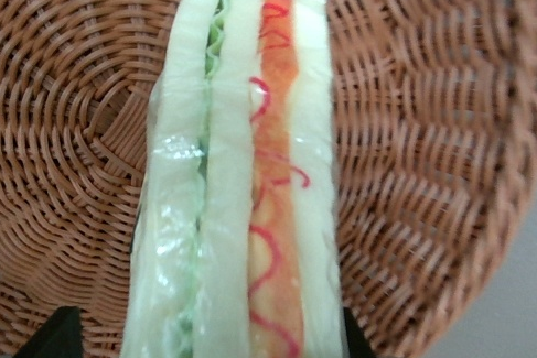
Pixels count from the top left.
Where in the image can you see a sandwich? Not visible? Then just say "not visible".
[237, 207]
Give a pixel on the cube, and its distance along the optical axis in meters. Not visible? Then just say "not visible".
not visible
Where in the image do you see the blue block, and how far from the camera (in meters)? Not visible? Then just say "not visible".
not visible
